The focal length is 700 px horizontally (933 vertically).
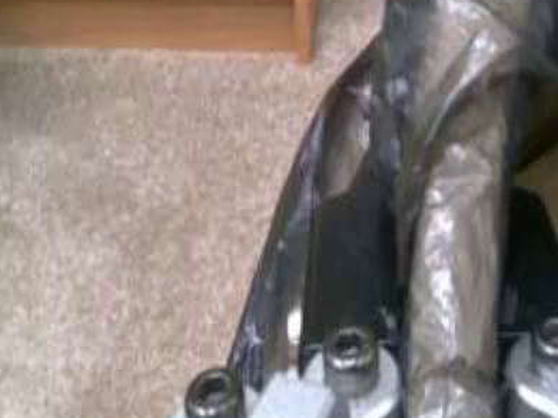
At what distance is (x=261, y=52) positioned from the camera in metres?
0.695

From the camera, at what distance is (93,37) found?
71.1 cm

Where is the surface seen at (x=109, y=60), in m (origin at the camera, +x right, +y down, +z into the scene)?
(-0.159, -0.107, 0.699)

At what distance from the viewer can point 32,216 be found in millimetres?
586

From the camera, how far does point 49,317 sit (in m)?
0.529

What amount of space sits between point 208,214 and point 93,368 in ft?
0.419

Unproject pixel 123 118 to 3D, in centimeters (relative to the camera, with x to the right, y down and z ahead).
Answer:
(-13.4, -6.1, 64.9)

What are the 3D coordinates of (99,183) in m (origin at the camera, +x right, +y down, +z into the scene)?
(-0.144, -0.016, 0.604)

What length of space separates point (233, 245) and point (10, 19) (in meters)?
0.319

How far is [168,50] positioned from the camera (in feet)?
2.310

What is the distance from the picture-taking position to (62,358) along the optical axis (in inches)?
20.04

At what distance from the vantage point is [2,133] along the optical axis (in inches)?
25.39

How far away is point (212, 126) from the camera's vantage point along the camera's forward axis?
637mm

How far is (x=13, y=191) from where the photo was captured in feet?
1.983
